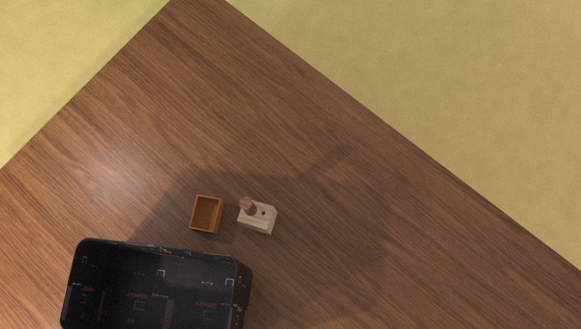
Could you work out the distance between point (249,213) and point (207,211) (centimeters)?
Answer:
13.9 cm
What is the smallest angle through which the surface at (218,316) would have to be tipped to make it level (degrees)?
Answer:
0 deg
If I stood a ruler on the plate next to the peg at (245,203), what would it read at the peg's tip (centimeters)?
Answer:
6.5 cm
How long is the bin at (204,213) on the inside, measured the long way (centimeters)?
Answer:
6.8 cm
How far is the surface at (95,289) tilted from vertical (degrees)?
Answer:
0 deg
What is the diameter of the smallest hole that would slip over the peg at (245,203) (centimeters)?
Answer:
2.5 cm
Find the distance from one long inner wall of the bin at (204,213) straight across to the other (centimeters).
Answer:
4.7 cm
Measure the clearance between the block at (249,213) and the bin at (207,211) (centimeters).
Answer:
5.2 cm
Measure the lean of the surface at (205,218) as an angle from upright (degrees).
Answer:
90 deg
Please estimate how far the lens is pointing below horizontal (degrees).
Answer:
73 deg
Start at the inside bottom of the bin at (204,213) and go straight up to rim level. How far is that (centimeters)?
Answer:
2.9 cm
